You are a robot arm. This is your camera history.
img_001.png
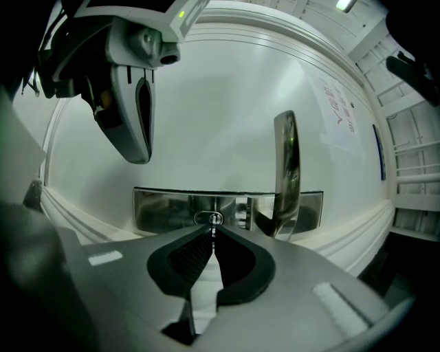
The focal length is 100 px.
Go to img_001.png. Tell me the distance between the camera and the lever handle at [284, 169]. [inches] The depth is 3.4 inches.
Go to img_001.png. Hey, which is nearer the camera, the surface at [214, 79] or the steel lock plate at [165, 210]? The steel lock plate at [165, 210].
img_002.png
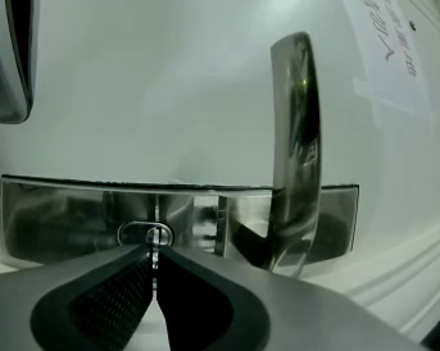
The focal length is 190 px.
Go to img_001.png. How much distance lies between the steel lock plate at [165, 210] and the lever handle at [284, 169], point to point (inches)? 6.2 inches or so.
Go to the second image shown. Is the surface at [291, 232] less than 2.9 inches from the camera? No
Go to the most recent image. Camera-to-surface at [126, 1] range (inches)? That's 4.7 inches.
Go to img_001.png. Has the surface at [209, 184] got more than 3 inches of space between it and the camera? Yes
